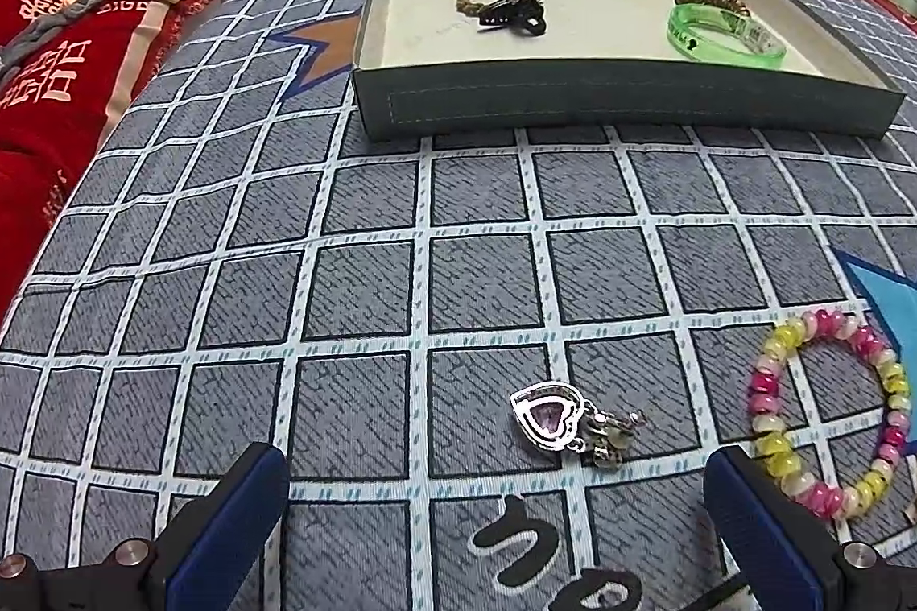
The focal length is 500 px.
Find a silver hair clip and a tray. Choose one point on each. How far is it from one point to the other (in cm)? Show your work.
Silver hair clip: pixel (557, 420), depth ≈ 12.7 cm
Tray: pixel (606, 63), depth ≈ 17.5 cm
Offset in the image plane ≈ 12.8 cm
Depth offset = 17.5 - 12.7 = 4.8 cm
Straight-line distance = sqrt(offset in the image plane^2 + depth offset^2) = sqrt(12.8^2 + 4.8^2) = 13.7 cm
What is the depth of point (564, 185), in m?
0.181
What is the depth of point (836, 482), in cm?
11.5
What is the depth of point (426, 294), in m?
0.154
